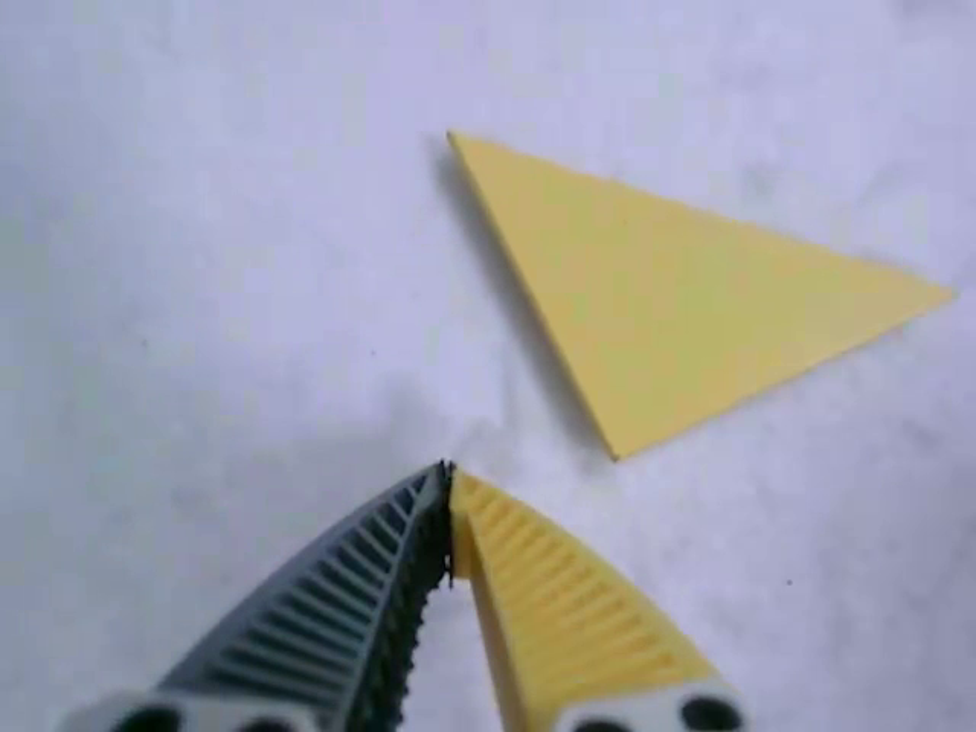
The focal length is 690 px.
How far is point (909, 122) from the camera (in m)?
0.13
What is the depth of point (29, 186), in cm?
14.0
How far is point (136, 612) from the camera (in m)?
0.14
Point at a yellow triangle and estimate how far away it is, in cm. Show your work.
Position in the image: (676, 308)
Edge pixels: (625, 455), (701, 211)
Size in the image = √((701 - 625)² + (455 - 211)²) = 256 px
Real size ≈ 4.7 cm
Depth = focal length × real size / size in the image = 690 × 4.7 / 256 = 12.7 cm
